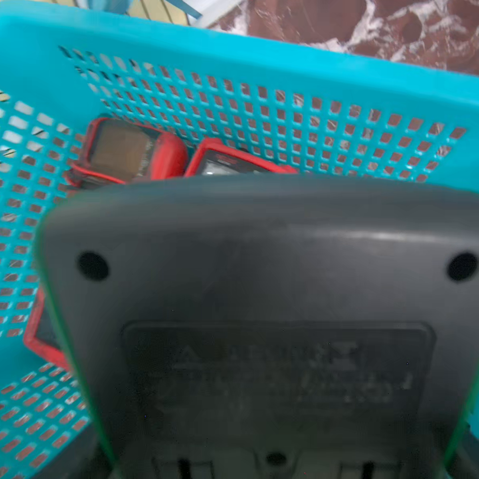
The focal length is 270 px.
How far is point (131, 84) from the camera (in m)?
0.186
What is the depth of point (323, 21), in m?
0.254
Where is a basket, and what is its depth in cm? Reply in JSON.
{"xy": [325, 112], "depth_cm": 15.9}
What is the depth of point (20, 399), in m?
0.189
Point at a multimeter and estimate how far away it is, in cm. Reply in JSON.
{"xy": [128, 150], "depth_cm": 21.1}
